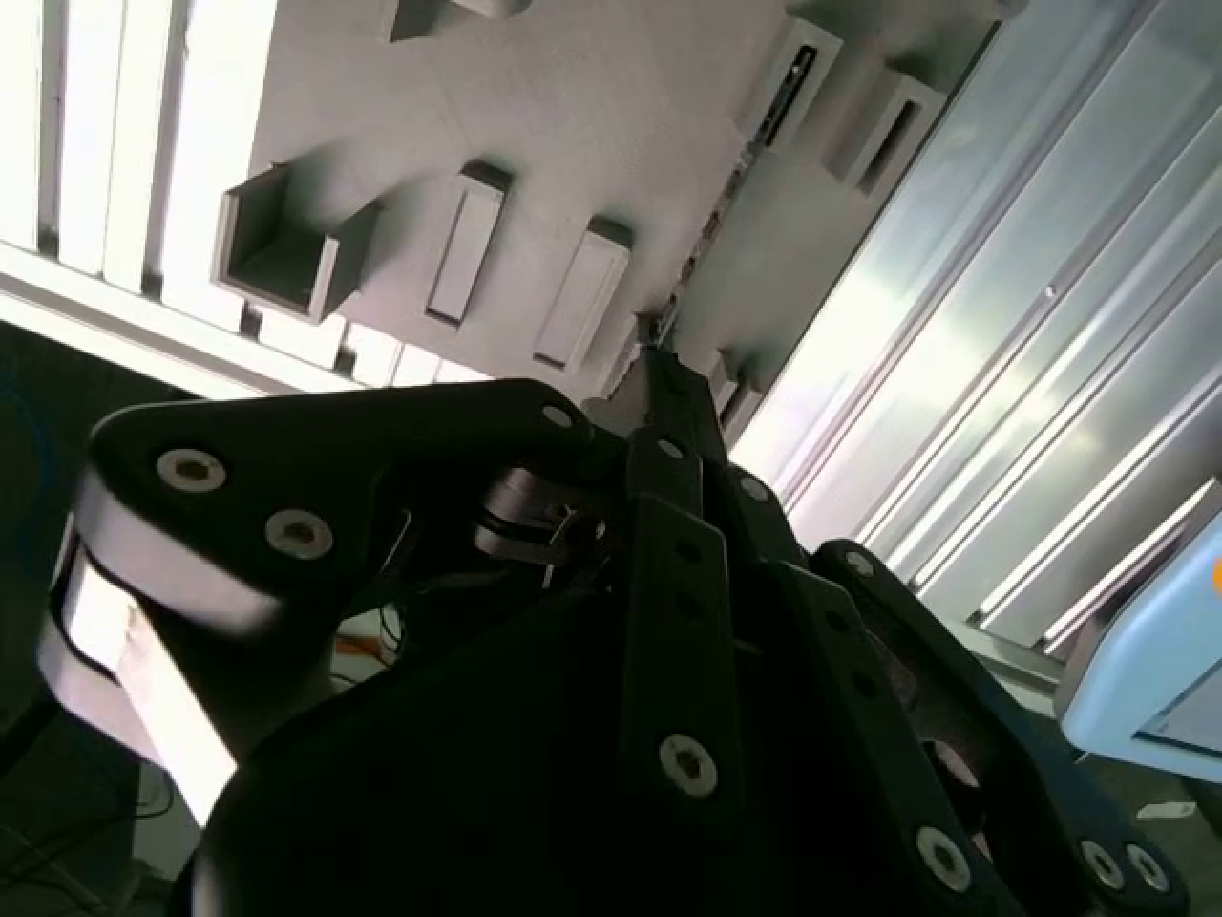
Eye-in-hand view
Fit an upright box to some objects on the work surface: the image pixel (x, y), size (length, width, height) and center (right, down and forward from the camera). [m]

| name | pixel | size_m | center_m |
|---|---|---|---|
| gray rectangular block | [898, 111] | [0.033, 0.019, 0.028] | [0.084, -0.104, 0.238] |
| gray slotted holder | [260, 256] | [0.042, 0.036, 0.036] | [-0.106, -0.074, 0.256] |

